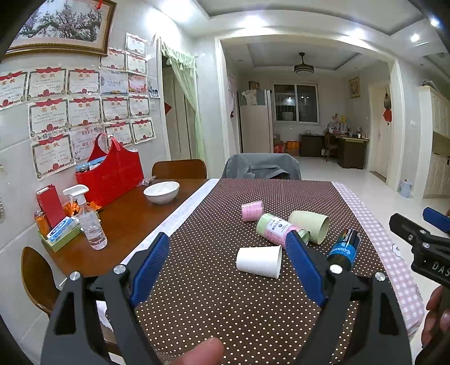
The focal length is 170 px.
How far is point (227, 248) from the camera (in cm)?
42.8
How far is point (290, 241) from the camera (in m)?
0.106
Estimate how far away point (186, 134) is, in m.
2.399
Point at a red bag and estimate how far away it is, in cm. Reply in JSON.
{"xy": [111, 174], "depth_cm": 76.6}
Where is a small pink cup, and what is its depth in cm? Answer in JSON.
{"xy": [252, 210], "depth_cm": 51.6}
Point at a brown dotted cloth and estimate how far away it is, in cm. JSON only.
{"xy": [214, 303], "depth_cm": 27.6}
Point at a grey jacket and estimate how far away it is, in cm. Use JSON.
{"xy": [261, 167], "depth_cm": 110.5}
